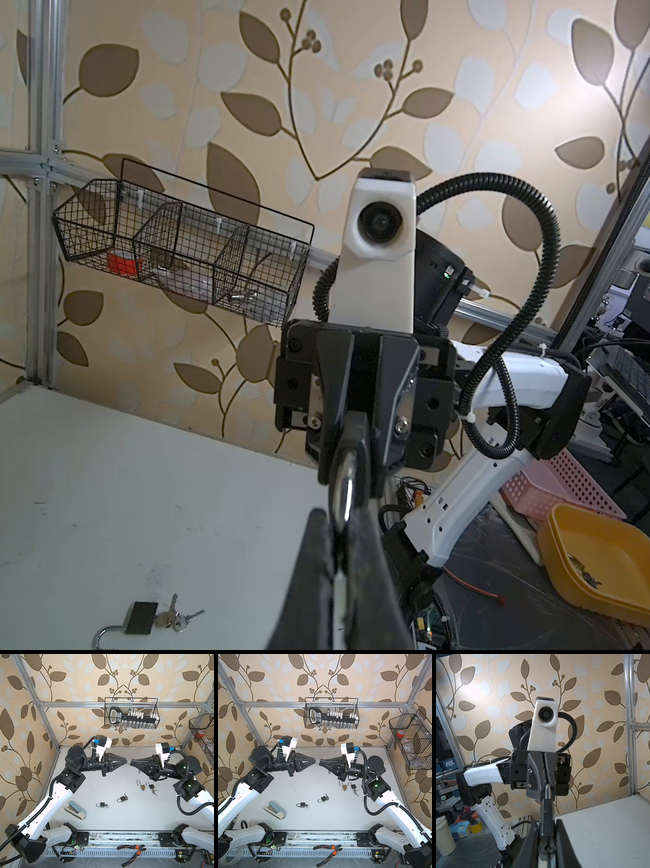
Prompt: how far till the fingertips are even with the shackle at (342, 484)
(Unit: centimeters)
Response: 1.3

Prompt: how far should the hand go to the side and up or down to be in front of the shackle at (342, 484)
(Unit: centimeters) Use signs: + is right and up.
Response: [0.1, 0.2]

